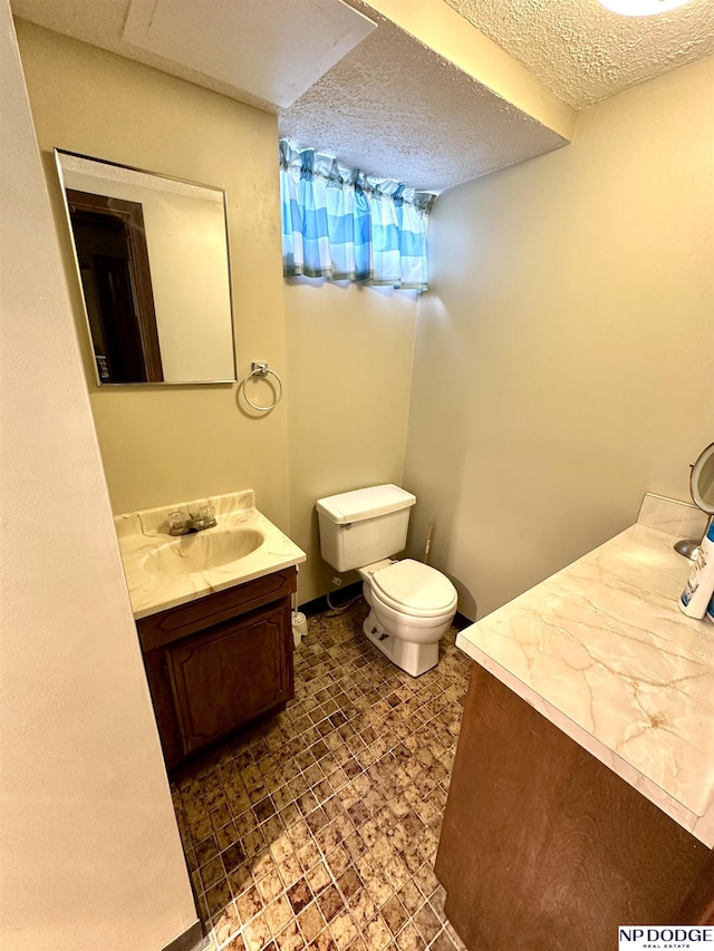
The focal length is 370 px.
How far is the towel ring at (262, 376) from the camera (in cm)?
152.7
